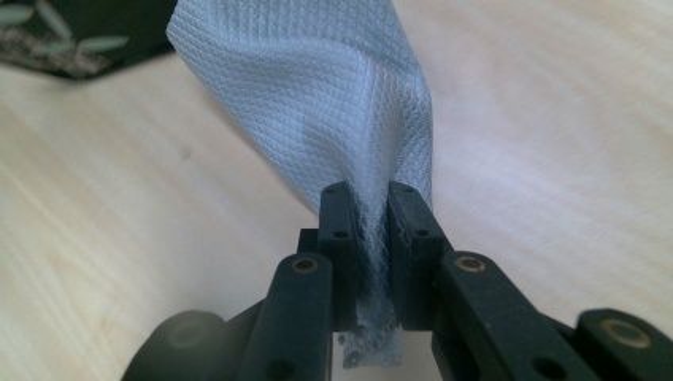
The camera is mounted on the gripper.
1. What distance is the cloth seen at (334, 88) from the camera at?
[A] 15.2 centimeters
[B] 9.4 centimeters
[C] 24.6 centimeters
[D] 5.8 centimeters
B
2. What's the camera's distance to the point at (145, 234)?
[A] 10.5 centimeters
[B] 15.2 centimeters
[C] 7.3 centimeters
B
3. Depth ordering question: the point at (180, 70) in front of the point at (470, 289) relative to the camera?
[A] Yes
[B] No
B
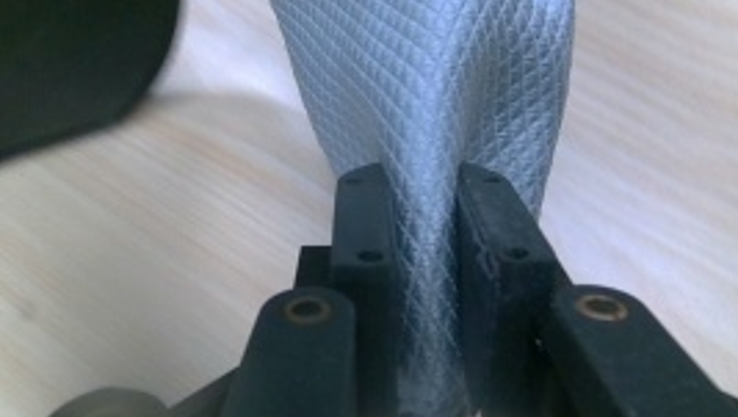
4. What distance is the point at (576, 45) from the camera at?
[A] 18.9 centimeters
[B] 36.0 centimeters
A
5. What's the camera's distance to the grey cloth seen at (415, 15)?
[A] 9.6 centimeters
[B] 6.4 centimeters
A
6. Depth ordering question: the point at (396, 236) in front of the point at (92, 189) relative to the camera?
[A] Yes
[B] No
A
